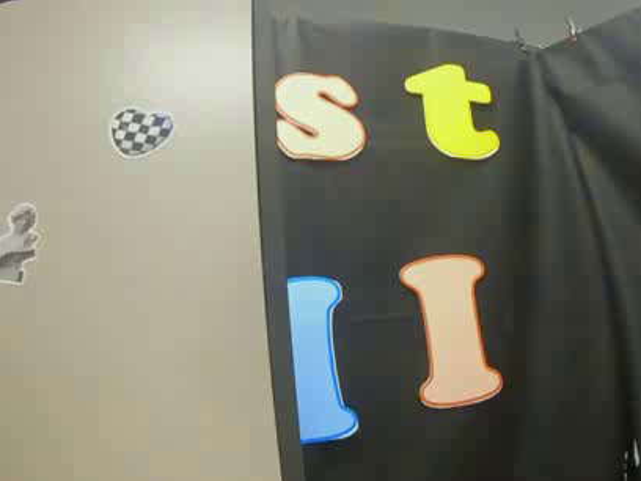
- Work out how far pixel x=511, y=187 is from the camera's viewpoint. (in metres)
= 1.107
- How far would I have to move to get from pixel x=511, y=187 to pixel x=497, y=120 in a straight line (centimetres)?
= 22.4
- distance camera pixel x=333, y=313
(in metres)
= 1.064
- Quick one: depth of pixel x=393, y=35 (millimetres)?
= 1291
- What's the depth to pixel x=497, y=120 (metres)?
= 1.190
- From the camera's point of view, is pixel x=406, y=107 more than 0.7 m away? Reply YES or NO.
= YES
